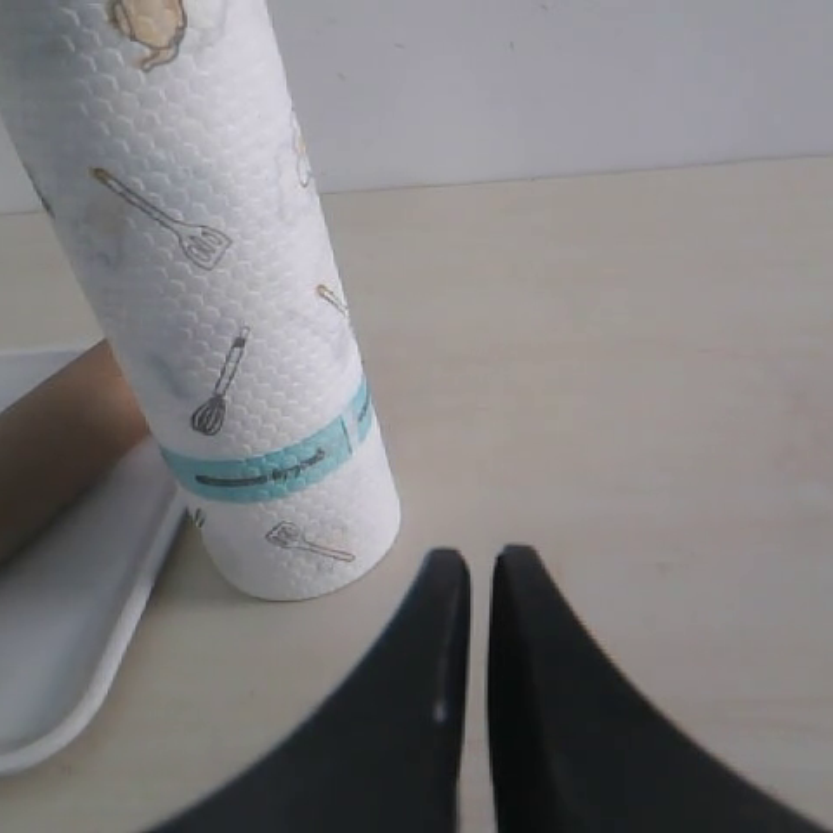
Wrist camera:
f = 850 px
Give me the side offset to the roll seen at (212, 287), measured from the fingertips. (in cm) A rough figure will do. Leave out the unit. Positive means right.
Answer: -8
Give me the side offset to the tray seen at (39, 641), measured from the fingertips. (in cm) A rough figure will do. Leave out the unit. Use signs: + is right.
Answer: -17
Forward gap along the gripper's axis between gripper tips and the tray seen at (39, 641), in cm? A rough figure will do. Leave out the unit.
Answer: 18
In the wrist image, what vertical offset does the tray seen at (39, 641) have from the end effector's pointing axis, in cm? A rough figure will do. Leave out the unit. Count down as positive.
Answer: 14
